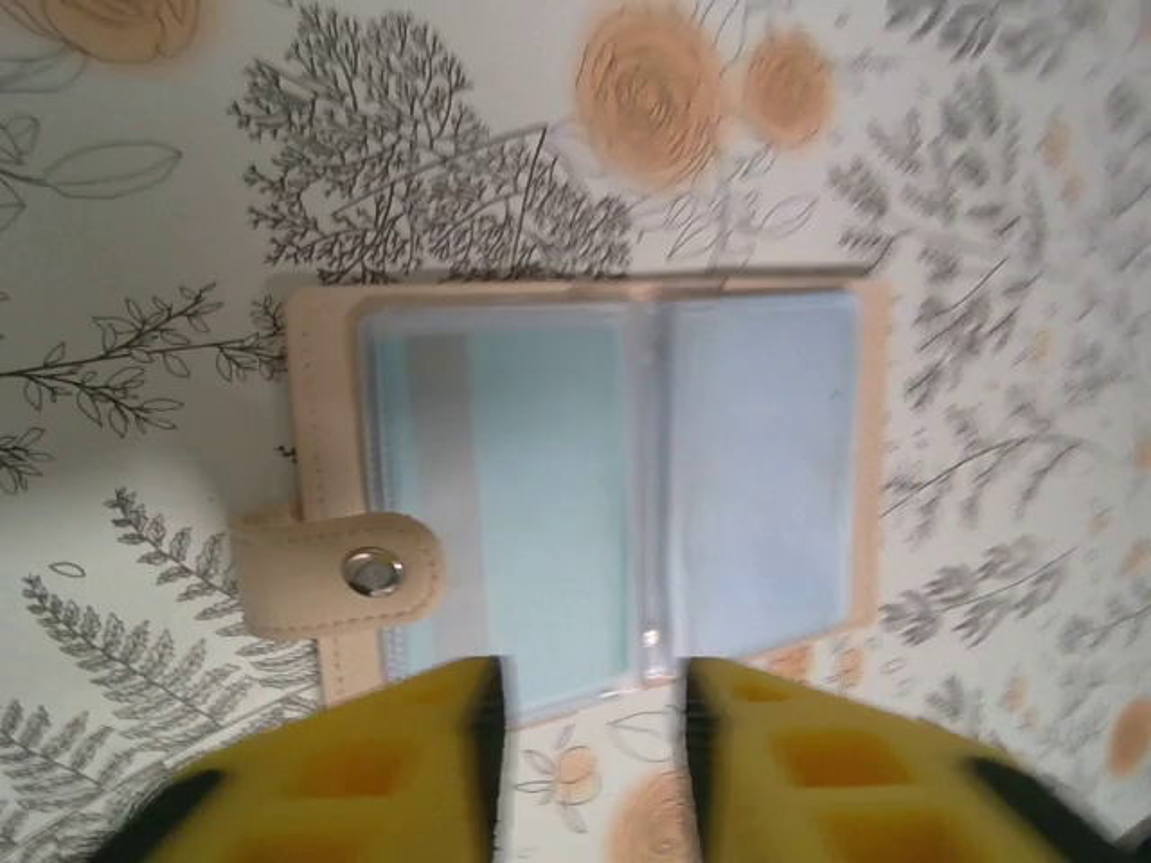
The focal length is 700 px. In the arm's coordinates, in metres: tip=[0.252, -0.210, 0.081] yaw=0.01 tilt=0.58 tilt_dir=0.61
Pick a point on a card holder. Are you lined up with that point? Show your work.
Card holder: pixel (592, 486)
Where the gripper would land: (448, 559)
Offset right in the image ~ 0.033 m
Offset up in the image ~ 0.013 m
Image right, in the arm's axes = (cos(yaw), sin(yaw)) = (cos(0.01), sin(0.01)) = (1.000, 0.010)
Image up, in the arm's axes = (-sin(yaw), cos(yaw)) = (-0.010, 1.000)
Move = offset right * image right + offset up * image up = 0.033 * (1.000, 0.010) + 0.013 * (-0.010, 1.000) = (0.033, 0.013) m
New position = tip + move = (0.252, -0.210) + (0.033, 0.013) = (0.285, -0.197) m
Distance to move = sqrt(0.033**2 + 0.013**2) = 0.035 m
Lined up (within 0.02 m)? 0.035 >= 0.02, so no
